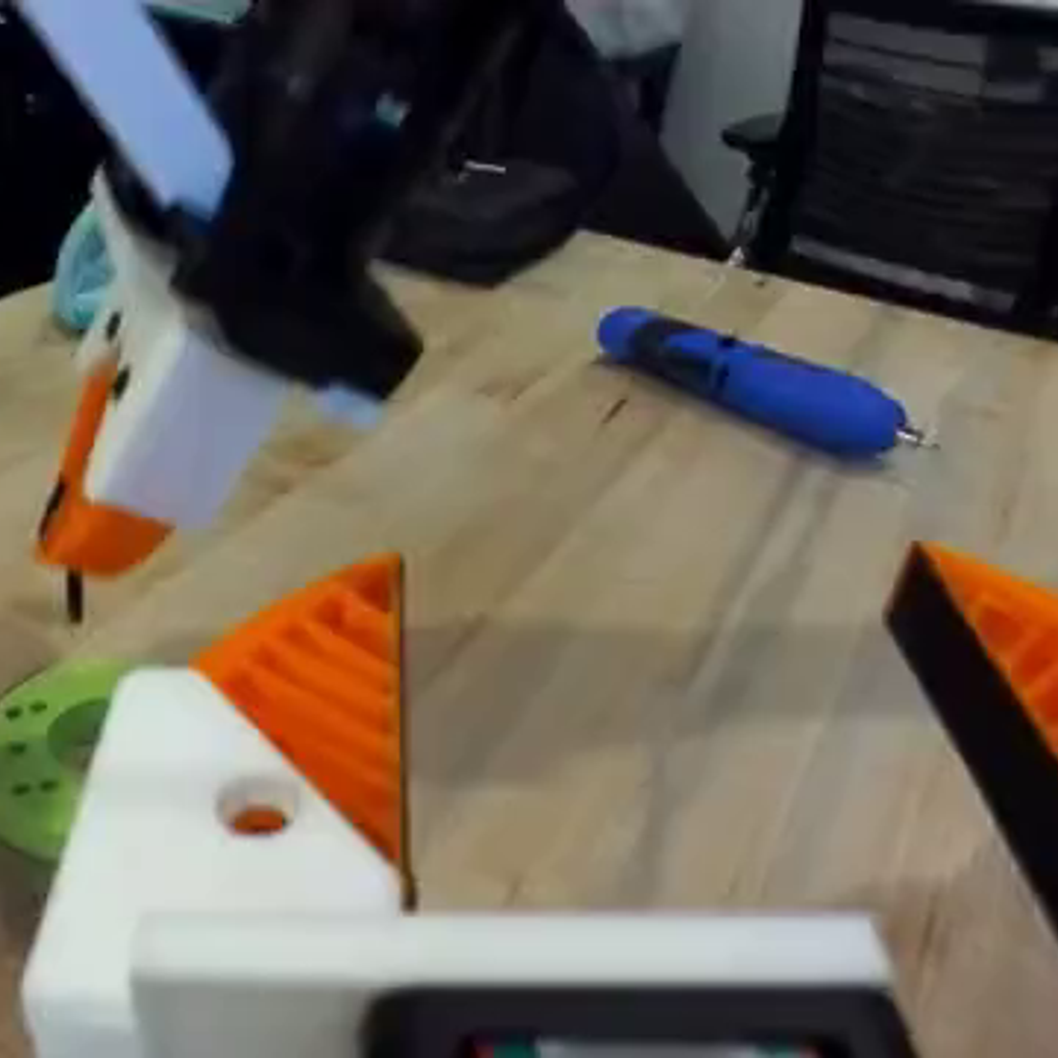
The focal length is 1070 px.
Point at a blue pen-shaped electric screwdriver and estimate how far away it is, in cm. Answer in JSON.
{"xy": [800, 398], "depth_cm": 63.6}
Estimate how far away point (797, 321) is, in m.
0.83
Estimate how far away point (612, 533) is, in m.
0.55
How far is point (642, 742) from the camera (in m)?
0.43
